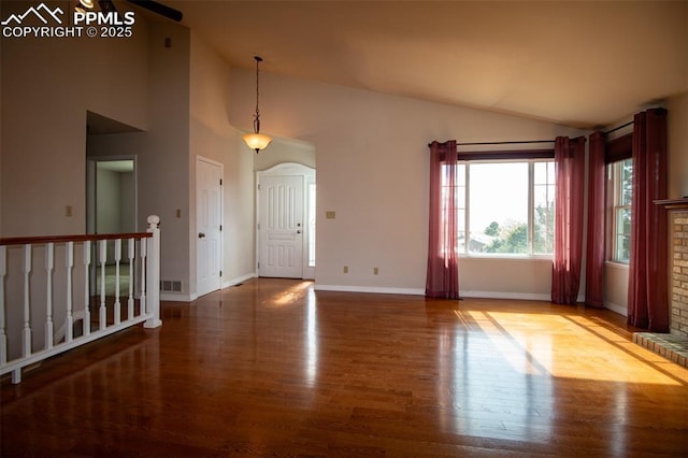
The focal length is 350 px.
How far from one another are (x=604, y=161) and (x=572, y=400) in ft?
12.2

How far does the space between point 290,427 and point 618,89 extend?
4382mm

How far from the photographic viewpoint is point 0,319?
234cm

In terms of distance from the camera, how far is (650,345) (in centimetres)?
316

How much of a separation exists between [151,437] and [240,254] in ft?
15.8

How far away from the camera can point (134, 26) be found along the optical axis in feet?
15.5

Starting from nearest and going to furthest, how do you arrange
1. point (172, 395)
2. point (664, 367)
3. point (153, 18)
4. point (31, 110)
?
point (172, 395), point (664, 367), point (31, 110), point (153, 18)

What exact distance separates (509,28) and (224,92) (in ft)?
14.5

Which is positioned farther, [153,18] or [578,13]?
[153,18]

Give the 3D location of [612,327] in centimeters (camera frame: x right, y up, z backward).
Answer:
(296, -109, -384)

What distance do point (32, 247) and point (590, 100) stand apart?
6.20m

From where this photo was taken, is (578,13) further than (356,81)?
No

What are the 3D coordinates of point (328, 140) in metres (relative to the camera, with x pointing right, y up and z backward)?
(-0.26, 1.46, -5.71)

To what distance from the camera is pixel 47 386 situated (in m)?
2.41

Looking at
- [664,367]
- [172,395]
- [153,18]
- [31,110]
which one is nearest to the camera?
[172,395]

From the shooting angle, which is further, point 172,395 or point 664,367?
point 664,367

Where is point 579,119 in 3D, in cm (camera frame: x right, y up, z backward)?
(314, 145, -463)

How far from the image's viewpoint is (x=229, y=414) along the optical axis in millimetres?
2070

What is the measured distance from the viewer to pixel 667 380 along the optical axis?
8.39 ft

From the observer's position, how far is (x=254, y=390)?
7.72 ft

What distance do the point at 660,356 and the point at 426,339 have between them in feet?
6.51

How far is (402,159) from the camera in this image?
5488mm

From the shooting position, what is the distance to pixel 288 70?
215 inches
